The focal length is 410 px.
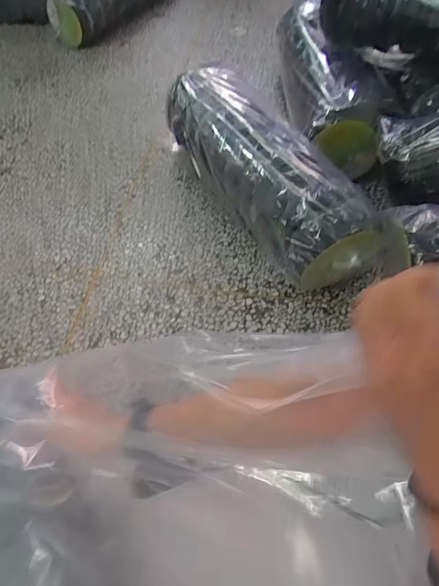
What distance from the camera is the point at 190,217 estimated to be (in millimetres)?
891

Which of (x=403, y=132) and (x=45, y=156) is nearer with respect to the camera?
(x=403, y=132)

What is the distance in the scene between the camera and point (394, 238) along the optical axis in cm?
66.5

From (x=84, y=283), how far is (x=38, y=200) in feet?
0.950

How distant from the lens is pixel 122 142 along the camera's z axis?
3.494 ft

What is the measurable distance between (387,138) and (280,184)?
0.237m

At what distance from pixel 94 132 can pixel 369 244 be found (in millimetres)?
799

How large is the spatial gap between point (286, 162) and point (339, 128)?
0.173 meters

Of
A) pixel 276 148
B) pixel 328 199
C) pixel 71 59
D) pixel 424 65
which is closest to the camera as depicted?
pixel 328 199

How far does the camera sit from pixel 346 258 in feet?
2.152

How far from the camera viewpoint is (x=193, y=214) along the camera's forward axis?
898 mm

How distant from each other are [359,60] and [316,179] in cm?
40.2

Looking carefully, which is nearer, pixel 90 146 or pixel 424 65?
pixel 424 65

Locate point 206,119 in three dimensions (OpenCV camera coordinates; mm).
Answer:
(-27, -360, 852)

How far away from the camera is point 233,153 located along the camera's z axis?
0.786 m

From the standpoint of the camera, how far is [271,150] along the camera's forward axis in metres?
0.727

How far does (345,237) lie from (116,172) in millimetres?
614

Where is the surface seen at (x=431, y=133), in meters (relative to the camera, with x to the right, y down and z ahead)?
(0.372, -0.280, 0.725)

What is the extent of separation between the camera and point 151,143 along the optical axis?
3.424ft

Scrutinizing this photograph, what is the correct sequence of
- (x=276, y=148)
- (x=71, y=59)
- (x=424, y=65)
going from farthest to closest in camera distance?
(x=71, y=59) → (x=424, y=65) → (x=276, y=148)

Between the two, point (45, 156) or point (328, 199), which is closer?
point (328, 199)

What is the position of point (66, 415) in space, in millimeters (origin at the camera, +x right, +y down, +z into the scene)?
(-153, 122, 410)

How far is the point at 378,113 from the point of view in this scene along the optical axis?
2.580 feet
